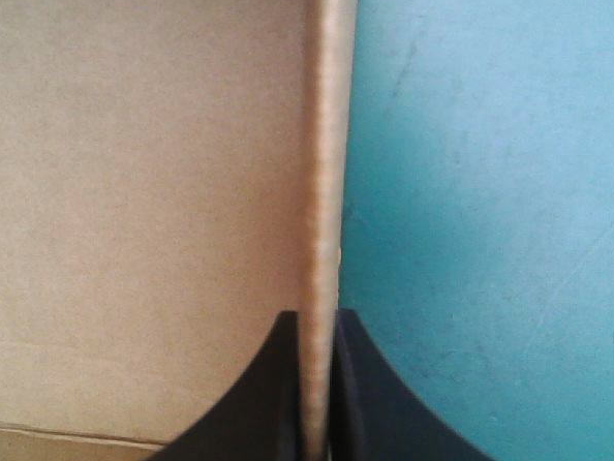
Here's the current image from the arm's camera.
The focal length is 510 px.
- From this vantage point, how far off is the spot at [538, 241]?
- About 17 centimetres from the camera.
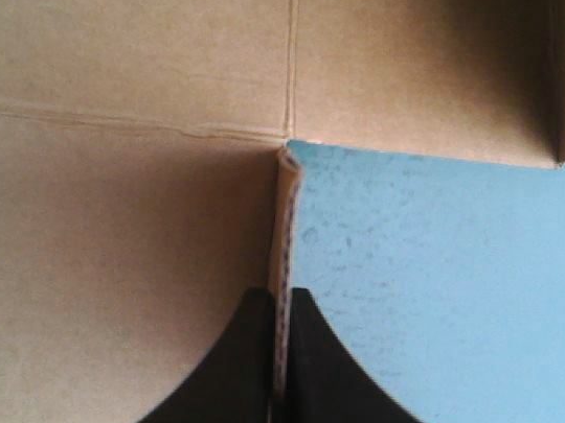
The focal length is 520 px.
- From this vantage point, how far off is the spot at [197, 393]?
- About 8 centimetres from the camera.
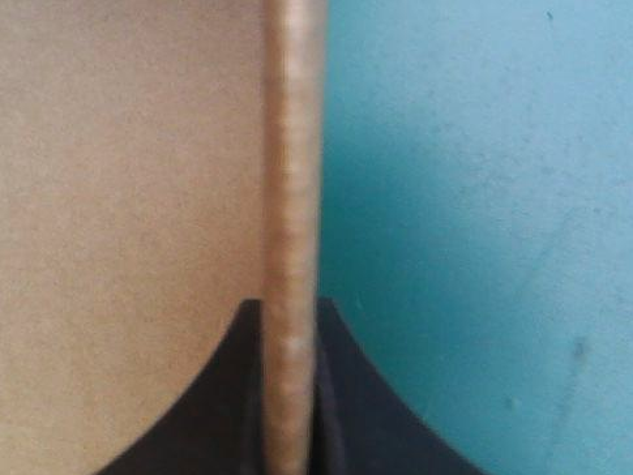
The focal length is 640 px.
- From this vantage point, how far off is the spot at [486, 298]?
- About 29 centimetres from the camera.
